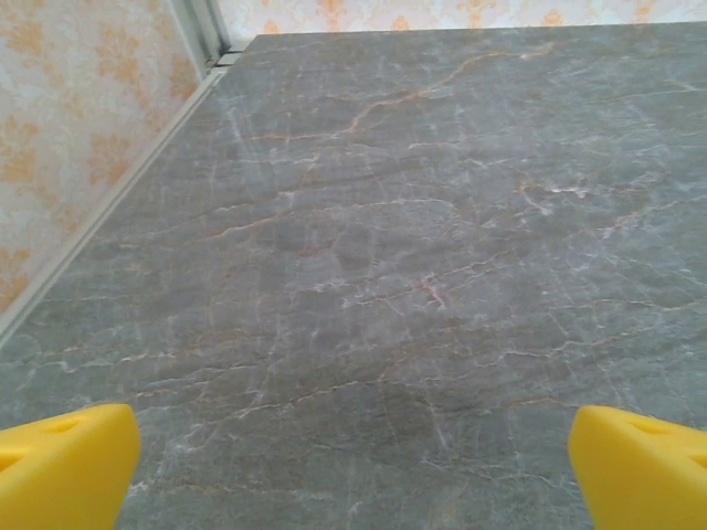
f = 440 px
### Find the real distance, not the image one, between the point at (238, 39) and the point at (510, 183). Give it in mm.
Roughly 377 millimetres in a straight line.

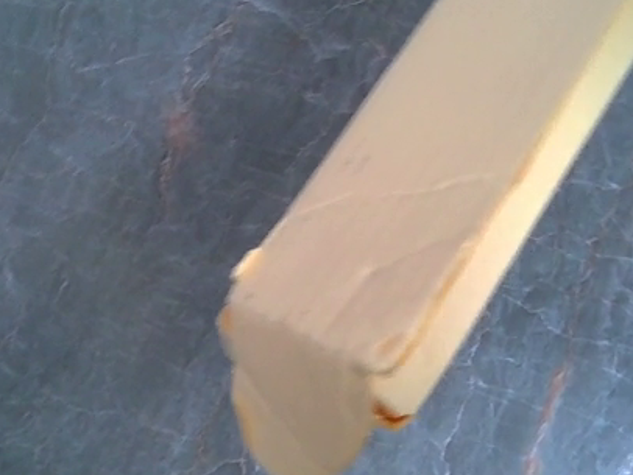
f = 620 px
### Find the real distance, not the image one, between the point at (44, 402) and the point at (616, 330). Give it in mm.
Roughly 206 millimetres in a straight line.

